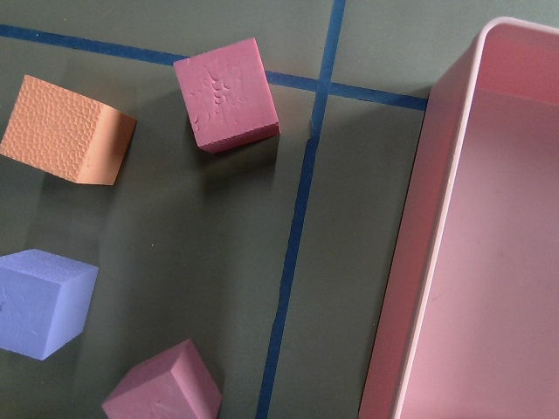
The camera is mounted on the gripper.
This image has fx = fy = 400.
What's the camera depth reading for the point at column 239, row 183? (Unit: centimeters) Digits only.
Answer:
34.4
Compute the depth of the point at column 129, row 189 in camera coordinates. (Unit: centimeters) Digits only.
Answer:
34.6
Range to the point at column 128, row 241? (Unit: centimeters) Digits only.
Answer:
34.8
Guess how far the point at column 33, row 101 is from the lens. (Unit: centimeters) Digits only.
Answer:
28.4
